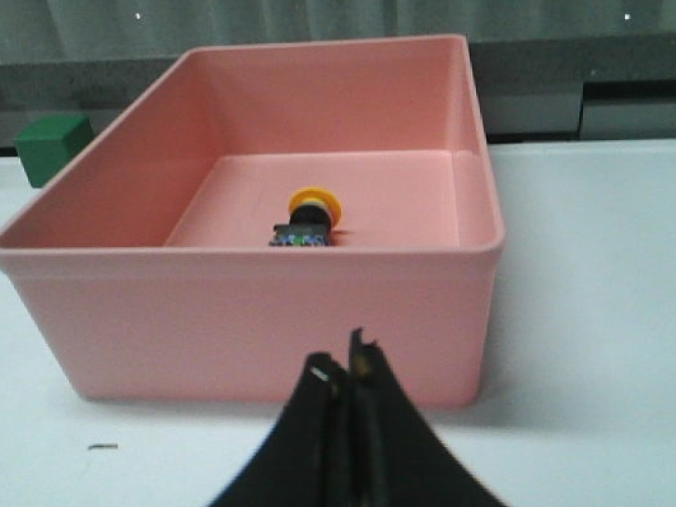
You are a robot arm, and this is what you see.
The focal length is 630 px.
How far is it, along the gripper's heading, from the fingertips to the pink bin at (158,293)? 0.167 m
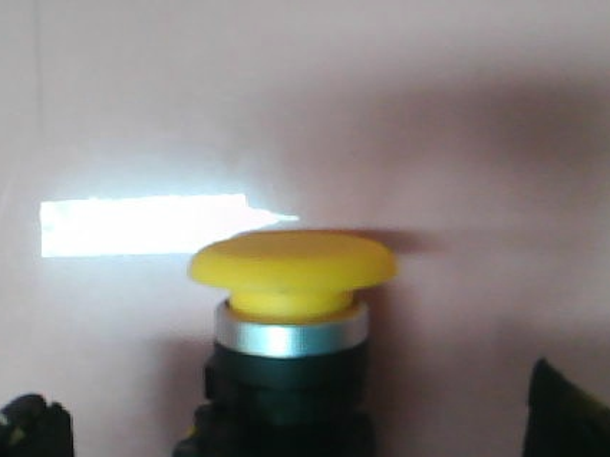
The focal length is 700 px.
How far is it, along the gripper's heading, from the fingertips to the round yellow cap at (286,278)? 0.013 m
